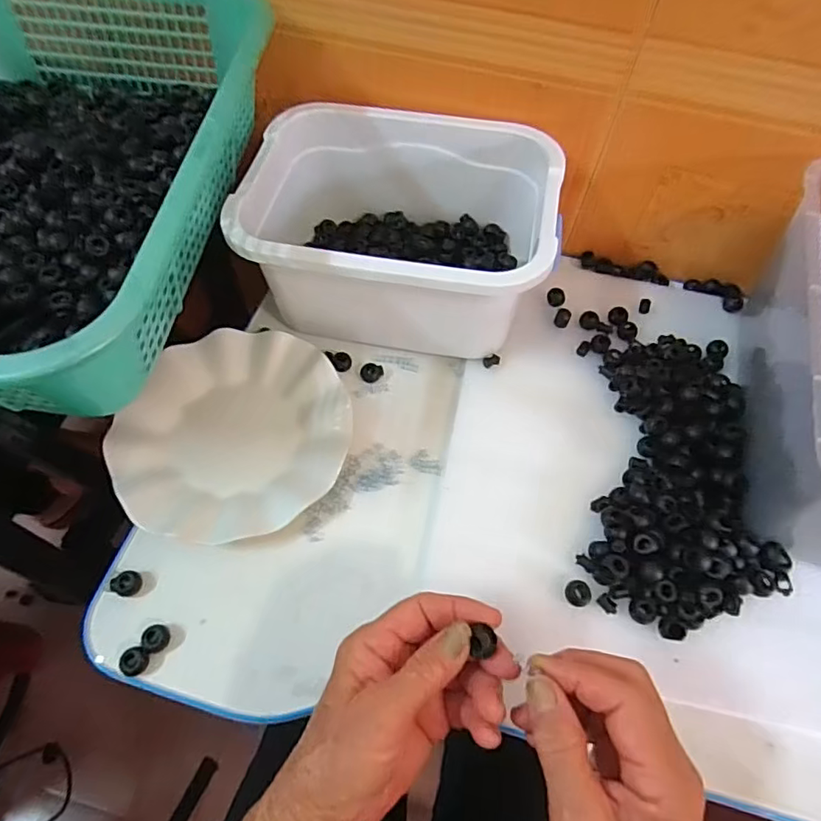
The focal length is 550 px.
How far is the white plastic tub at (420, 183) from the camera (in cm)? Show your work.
Endpoints: (219, 226), (559, 226)
Physical span: about 29.4 cm
Apparent span = 559 - 219 = 340 px
Depth = focal length * physical span / apparent span = 550 * 29.4 / 340 = 47.6 cm
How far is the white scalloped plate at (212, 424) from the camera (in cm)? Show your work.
Endpoints: (105, 437), (351, 437)
Physical span: about 19.7 cm
Apparent span = 351 - 105 = 246 px
Depth = focal length * physical span / apparent span = 550 * 19.7 / 246 = 44.0 cm
